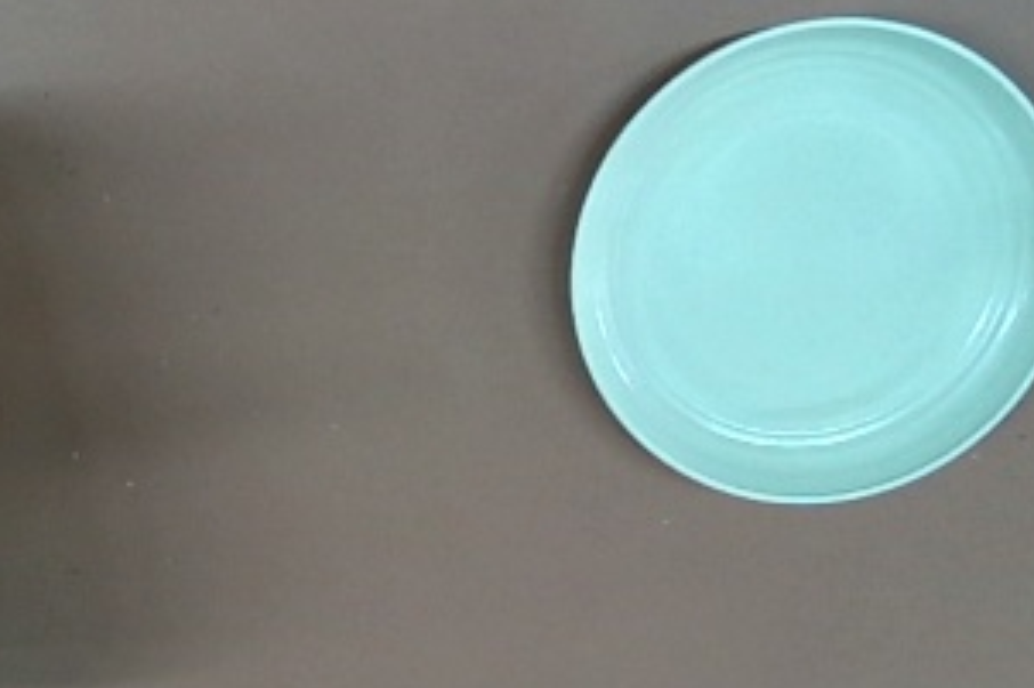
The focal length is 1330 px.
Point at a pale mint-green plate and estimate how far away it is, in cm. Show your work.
Pixel: (826, 251)
Endpoints: (825, 18), (825, 501)
Size in the image = 501 − 18 = 483 px
Real size ≈ 19.8 cm
Distance from the camera = focal length × real size ÷ size in the image = 1330 × 19.8 ÷ 483 = 54.5 cm
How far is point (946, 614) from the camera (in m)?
0.59
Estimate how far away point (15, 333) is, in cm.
56.7
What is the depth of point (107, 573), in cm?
60.0
